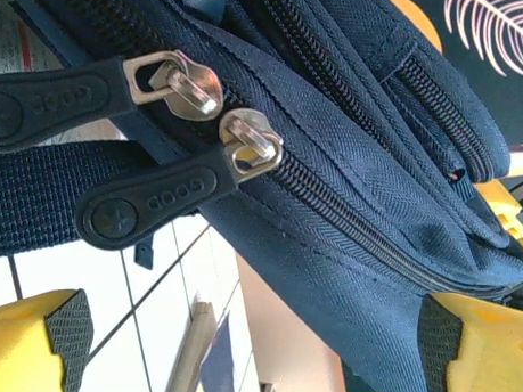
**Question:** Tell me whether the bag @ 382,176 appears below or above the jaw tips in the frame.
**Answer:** Above

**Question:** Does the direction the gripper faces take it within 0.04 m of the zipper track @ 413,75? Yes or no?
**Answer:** No

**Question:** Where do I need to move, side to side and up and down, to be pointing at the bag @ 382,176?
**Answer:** 0.033 m to the right and 0.014 m up

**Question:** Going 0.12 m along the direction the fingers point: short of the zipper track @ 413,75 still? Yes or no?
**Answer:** No

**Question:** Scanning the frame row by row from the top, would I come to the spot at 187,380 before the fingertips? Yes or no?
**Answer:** No

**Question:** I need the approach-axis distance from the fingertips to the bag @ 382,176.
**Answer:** Around 0.033 m

